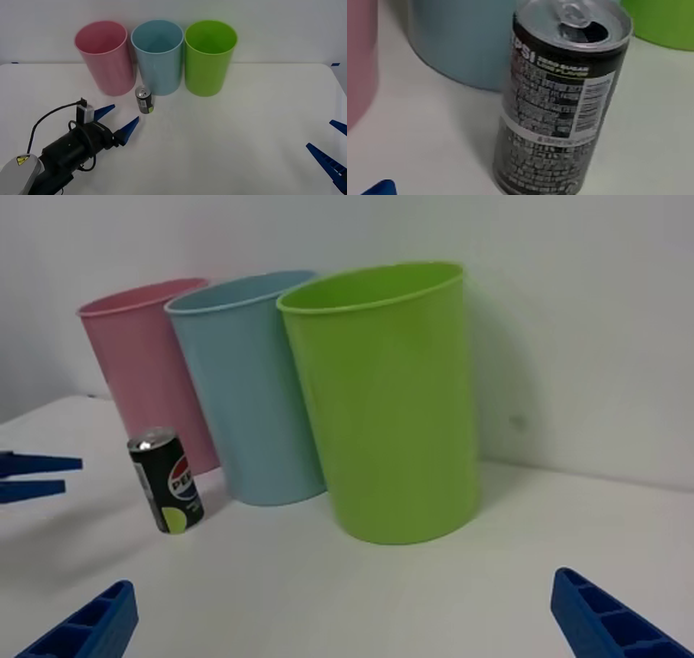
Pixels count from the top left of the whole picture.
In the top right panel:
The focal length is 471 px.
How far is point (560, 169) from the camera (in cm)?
22.5
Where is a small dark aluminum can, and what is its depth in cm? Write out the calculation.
Location: (560, 95)
Opposite edges: (506, 82), (606, 108)
Span in the image = √((606 - 506)² + (108 - 82)²) = 103 px
Actual span ≈ 4.7 cm
Distance from the camera = focal length × actual span / span in the image = 471 × 4.7 / 103 = 21.5 cm
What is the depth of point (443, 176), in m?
0.25
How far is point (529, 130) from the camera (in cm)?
21.2
